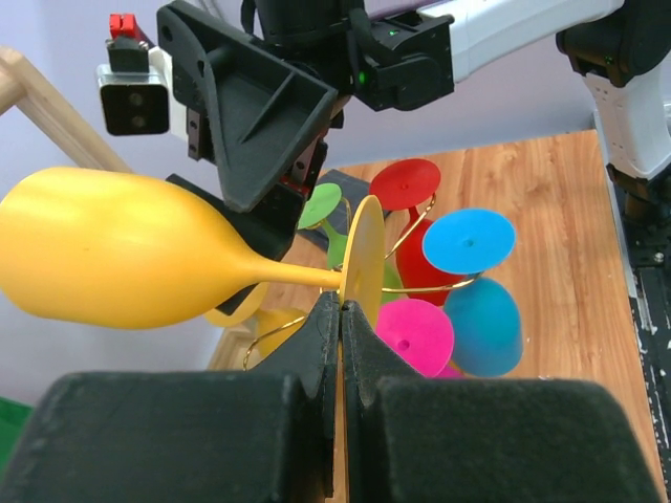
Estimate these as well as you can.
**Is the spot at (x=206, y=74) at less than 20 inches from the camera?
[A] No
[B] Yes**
[B] Yes

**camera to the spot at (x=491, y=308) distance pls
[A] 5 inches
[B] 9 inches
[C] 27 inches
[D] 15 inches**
[D] 15 inches

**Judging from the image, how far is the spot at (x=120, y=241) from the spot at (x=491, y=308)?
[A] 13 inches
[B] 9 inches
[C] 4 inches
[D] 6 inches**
[A] 13 inches

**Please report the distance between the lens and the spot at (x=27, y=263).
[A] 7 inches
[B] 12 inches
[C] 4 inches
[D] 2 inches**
[A] 7 inches

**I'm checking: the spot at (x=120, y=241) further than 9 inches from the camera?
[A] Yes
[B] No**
[B] No

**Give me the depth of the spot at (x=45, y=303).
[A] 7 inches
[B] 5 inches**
[A] 7 inches

